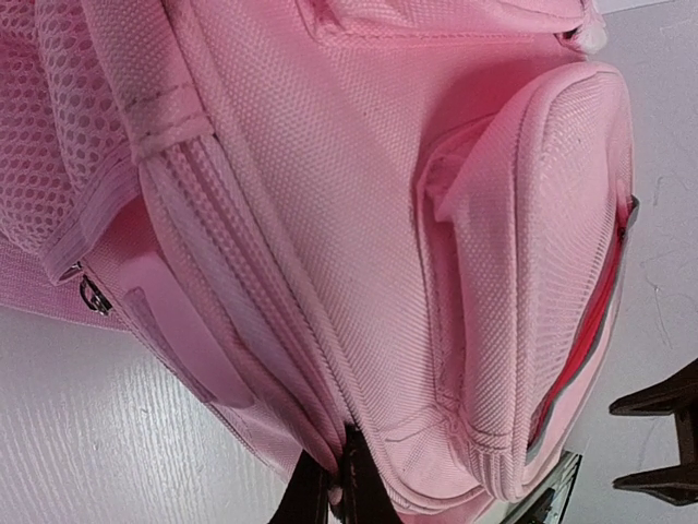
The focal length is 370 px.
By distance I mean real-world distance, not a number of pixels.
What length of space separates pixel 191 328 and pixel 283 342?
0.025 meters

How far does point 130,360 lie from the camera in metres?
0.139

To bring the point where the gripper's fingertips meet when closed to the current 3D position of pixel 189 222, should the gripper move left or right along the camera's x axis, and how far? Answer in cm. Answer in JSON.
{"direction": "left", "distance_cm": 2.9}

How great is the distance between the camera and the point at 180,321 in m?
0.082

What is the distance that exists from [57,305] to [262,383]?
4.09 inches

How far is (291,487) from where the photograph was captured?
0.215 ft

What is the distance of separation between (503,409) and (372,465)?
51 millimetres

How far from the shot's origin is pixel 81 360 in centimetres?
12.6

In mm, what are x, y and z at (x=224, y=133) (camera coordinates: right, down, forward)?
(-21, -22, 64)

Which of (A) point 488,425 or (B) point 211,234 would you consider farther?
(A) point 488,425

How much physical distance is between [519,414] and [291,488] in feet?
0.255

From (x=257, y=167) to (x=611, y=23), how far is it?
697 mm

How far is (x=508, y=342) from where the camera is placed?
96 mm

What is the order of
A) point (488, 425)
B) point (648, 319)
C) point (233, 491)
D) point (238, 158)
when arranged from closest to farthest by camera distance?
point (238, 158), point (488, 425), point (233, 491), point (648, 319)

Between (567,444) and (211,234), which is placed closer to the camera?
(211,234)

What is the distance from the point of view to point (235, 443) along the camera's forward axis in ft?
0.550

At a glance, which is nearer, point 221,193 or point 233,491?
point 221,193

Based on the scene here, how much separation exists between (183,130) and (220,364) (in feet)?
0.176

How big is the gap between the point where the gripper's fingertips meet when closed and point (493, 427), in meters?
0.050

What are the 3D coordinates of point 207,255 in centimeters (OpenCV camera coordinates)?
(-2.6, 0.0, 6.9)

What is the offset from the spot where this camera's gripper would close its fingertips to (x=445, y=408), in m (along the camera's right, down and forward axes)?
(0.035, -0.001, 0.018)

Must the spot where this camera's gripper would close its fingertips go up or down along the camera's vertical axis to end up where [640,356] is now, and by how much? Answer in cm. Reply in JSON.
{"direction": "down", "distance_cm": 10.1}

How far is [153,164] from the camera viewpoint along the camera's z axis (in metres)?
0.062

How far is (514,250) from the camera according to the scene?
0.092 meters

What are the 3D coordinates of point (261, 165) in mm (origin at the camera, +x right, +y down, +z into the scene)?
(-15, -17, 69)

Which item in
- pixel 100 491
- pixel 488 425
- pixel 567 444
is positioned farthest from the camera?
pixel 567 444

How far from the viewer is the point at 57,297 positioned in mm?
118
